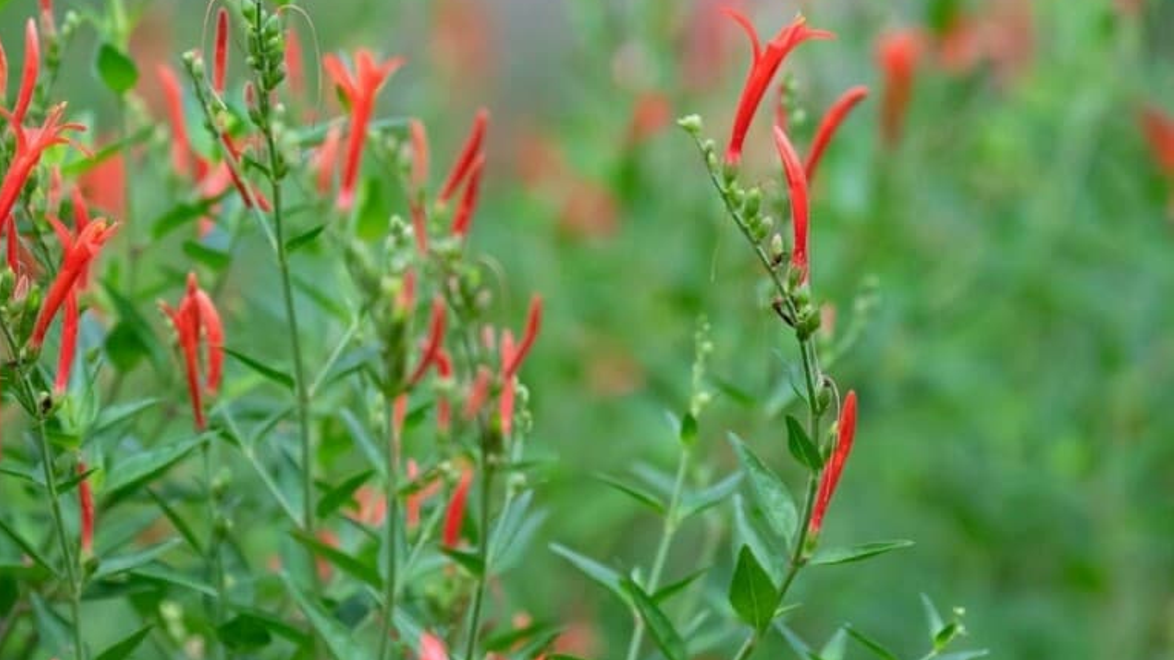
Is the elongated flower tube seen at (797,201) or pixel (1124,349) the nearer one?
elongated flower tube seen at (797,201)

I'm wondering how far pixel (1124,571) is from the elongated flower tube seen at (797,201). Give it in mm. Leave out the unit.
499

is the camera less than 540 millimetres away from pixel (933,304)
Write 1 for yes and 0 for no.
0

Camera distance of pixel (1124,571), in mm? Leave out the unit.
1054

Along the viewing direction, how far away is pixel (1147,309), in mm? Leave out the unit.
1037

